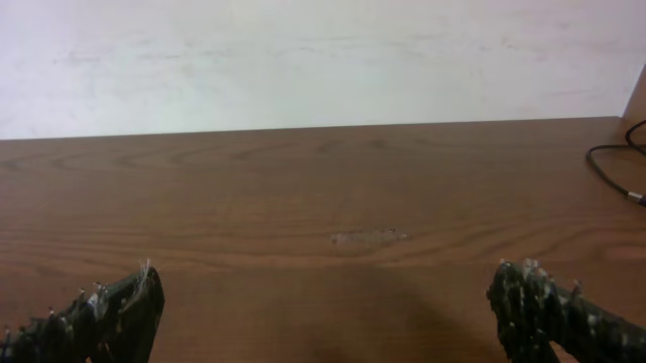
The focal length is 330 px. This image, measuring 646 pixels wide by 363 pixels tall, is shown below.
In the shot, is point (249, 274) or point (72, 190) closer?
point (249, 274)

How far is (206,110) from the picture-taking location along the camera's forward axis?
59.7cm

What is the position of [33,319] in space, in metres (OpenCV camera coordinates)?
(-0.251, 0.122, 0.285)

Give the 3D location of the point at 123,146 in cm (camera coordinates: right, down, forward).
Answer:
(-35.1, -5.9, 58.1)

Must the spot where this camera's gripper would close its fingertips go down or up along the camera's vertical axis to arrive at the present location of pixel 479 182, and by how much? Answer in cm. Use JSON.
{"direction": "up", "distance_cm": 3.2}

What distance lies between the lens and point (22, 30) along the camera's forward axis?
20.98 inches

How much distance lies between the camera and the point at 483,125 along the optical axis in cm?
59.4

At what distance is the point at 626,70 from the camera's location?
55.6 cm

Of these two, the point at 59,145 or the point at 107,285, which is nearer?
the point at 107,285

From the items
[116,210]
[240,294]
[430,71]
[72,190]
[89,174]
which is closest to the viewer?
[240,294]

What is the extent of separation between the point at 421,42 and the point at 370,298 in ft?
1.41

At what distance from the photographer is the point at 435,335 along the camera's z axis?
0.26 metres

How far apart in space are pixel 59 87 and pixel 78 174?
0.20 metres

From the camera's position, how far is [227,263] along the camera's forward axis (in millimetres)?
333

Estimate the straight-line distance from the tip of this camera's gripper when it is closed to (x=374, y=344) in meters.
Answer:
0.19

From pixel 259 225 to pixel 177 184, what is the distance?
0.17 m

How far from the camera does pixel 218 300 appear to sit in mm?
294

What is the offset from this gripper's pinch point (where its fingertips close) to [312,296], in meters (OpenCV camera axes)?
(-0.007, 0.070, 0.198)

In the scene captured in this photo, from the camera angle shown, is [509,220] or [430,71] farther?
[430,71]

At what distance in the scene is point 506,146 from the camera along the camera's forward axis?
0.52 meters

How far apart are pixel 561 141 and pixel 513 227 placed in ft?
0.89

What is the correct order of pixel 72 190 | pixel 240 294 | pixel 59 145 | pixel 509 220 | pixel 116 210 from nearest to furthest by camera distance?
1. pixel 240 294
2. pixel 509 220
3. pixel 116 210
4. pixel 72 190
5. pixel 59 145

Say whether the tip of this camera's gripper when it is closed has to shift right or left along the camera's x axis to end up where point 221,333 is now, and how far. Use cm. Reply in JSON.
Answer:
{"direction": "left", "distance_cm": 8.0}

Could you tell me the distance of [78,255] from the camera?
35.0 centimetres

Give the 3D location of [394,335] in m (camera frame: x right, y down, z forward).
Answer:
(0.059, 0.123, 0.259)

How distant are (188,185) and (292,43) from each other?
0.923ft

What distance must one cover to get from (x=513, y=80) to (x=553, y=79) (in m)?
0.07
